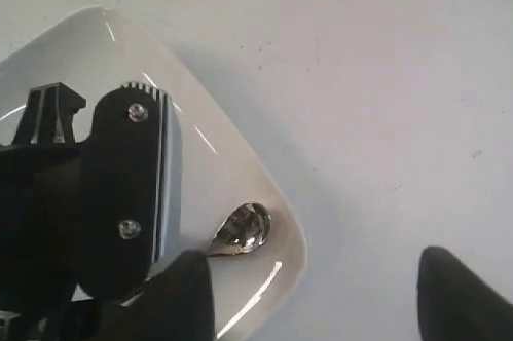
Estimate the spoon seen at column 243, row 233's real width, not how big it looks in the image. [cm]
That'd be about 2.7 cm.

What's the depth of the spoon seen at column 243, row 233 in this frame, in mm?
332 mm from the camera.

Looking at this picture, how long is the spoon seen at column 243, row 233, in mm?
I'd guess 40 mm.

